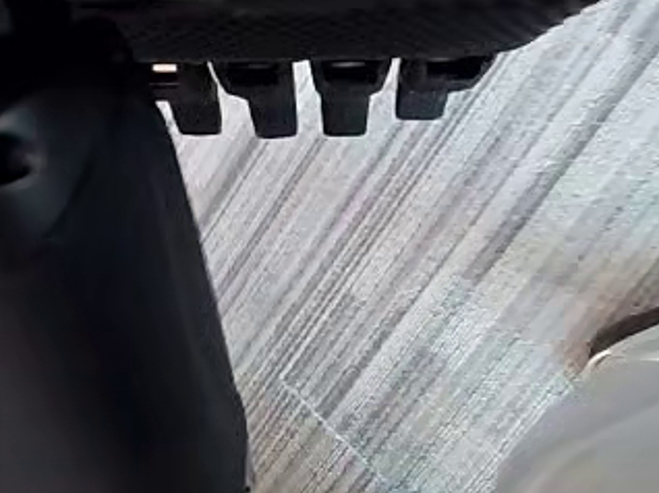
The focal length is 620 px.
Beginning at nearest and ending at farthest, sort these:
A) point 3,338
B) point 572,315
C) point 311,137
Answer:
point 3,338
point 572,315
point 311,137

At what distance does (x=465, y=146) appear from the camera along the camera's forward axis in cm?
60.1

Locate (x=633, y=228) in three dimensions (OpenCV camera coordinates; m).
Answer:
(0.252, -0.016, 0.540)

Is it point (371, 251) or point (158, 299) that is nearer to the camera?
point (158, 299)

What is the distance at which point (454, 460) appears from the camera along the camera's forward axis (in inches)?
22.92

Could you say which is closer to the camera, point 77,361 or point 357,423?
point 77,361

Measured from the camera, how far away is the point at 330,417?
2.077 ft

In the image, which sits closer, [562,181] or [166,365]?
[166,365]

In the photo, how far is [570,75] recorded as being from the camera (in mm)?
566

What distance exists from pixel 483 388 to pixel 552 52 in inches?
12.16

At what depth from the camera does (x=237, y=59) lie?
70 mm

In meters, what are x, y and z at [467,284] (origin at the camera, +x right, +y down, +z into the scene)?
(0.128, 0.035, 0.591)

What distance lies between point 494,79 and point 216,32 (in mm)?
575

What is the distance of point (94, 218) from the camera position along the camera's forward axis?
0.167 ft

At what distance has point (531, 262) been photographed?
0.57 m

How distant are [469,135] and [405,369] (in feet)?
0.76

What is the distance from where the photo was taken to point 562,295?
21.99 inches

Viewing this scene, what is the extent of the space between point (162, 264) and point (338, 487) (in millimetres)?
611

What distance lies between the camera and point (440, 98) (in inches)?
4.71

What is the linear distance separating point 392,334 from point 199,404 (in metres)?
0.56

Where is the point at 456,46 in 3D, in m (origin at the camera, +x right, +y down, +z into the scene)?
(0.014, -0.023, 0.071)

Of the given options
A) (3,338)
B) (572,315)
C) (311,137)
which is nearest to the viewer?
(3,338)
